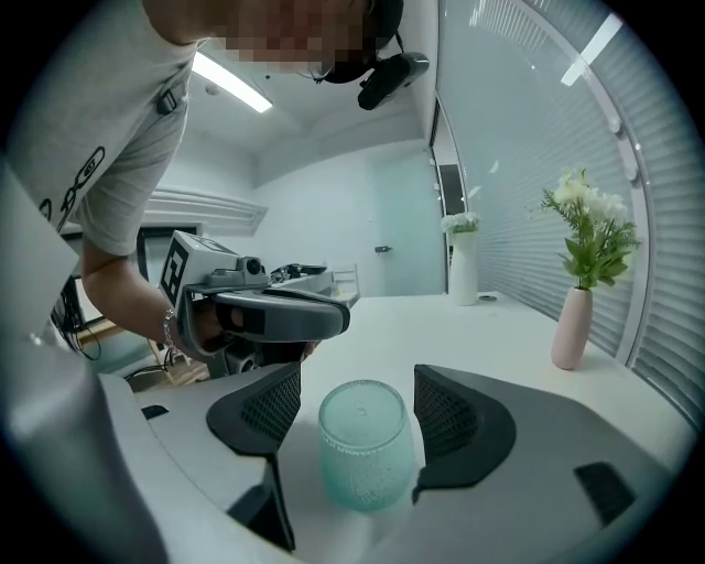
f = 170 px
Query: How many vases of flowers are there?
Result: Two.
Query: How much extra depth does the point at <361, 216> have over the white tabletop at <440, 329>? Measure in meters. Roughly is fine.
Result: 1.8
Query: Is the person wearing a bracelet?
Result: Yes, on the wrist.
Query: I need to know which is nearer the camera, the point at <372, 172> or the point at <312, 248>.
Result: point at <372, 172>
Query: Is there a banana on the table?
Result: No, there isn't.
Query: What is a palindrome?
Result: It is a word or phrase that reads the same forwards and backwards.
